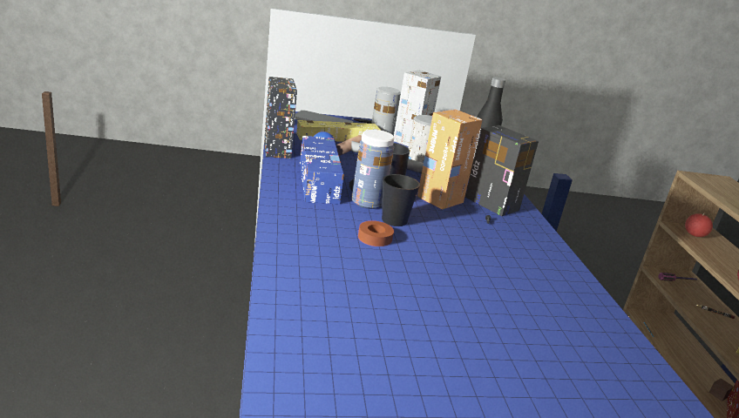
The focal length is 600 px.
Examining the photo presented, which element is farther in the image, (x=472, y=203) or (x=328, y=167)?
(x=472, y=203)

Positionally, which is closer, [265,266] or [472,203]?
[265,266]

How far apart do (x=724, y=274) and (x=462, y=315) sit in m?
1.127

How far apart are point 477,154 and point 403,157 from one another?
0.156 m

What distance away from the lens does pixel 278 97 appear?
1.309 metres

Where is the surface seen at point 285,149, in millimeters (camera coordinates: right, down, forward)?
(-191, -136, 1365)

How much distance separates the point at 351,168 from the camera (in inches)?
54.18

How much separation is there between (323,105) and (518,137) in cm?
80.9

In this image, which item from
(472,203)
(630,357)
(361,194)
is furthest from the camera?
(472,203)

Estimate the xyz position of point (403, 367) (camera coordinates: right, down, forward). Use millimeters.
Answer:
(43, 206, 775)

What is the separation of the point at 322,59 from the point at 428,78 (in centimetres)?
44.9

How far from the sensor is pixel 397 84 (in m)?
1.876

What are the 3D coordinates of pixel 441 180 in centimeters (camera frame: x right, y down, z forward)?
(14.7, -5.8, 122.5)

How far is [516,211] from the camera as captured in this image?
128.3cm

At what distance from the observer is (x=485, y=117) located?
1395mm

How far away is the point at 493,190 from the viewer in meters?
1.255

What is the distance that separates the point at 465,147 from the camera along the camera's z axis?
120.8 centimetres

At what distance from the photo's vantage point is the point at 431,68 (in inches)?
73.53

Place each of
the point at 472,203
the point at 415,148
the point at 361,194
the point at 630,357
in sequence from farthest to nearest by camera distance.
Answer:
the point at 415,148
the point at 472,203
the point at 361,194
the point at 630,357

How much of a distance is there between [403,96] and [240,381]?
1.111 meters

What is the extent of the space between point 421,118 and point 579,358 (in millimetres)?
740

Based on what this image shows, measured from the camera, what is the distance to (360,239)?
1070 mm
